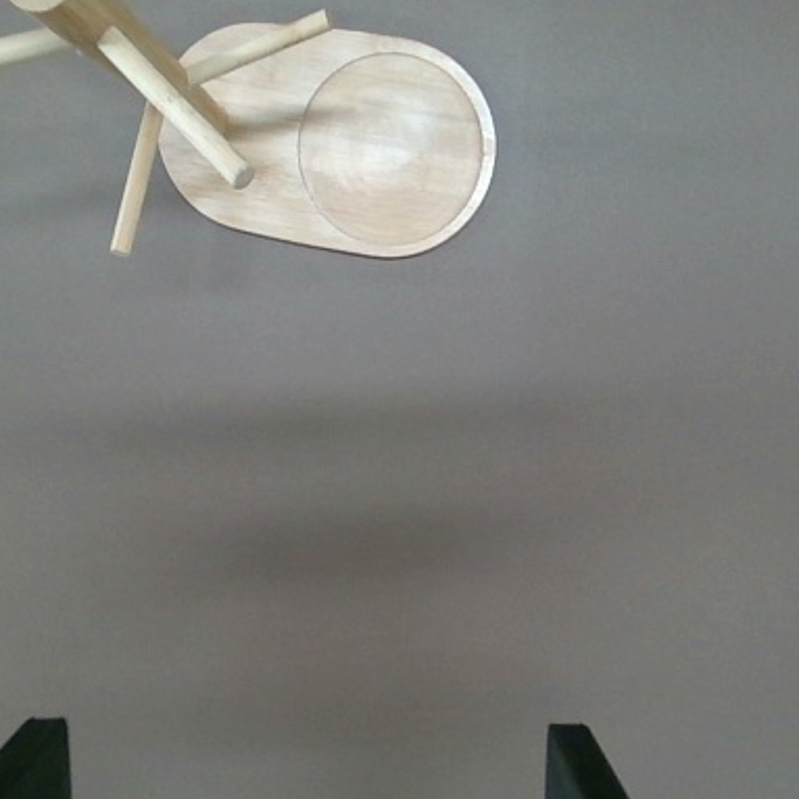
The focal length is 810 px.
- What's the straight-line gap from fingertip to the rack at (313, 142)? Measure in inches. Leave out the unit.
= 16.8
